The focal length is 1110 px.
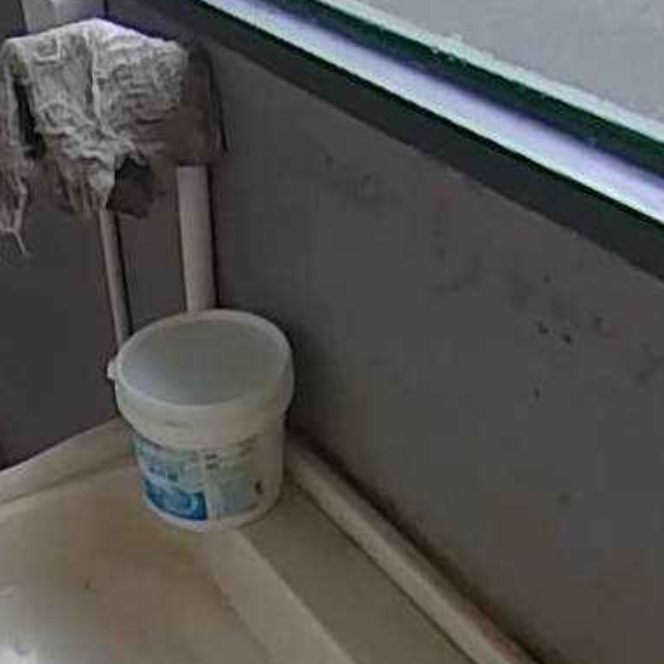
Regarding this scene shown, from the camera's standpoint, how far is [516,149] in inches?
22.30

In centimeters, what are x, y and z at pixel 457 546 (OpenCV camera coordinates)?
(8.2, 14.1, 73.4)

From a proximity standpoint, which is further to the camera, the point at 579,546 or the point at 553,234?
the point at 579,546

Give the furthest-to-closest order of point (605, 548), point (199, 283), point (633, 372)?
point (199, 283)
point (605, 548)
point (633, 372)

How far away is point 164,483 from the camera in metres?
0.795

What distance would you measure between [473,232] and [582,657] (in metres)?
0.260

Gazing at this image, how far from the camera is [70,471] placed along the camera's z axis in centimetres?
86.0

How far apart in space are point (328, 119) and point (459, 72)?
0.273ft

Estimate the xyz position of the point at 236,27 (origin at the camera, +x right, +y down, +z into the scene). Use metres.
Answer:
(-0.067, -0.209, 0.776)

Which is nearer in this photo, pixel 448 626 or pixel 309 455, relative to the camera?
pixel 448 626

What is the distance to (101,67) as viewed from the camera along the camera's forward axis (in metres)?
0.743

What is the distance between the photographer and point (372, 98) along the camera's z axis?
24.87 inches

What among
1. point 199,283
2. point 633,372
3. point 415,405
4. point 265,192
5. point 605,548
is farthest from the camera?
point 199,283

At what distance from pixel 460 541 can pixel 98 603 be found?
1.030ft

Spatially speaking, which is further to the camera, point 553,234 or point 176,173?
point 176,173

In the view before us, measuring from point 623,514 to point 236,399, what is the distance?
264 mm

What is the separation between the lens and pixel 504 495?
66.4 cm

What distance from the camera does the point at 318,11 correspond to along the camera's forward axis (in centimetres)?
74.4

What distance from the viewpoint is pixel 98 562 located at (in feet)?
2.813

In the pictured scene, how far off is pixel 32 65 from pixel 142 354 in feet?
0.706

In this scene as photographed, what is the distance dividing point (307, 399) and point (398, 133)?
24.3 cm

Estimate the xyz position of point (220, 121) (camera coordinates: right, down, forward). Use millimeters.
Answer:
(-83, -155, 824)

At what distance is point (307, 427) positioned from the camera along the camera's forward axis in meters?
0.811
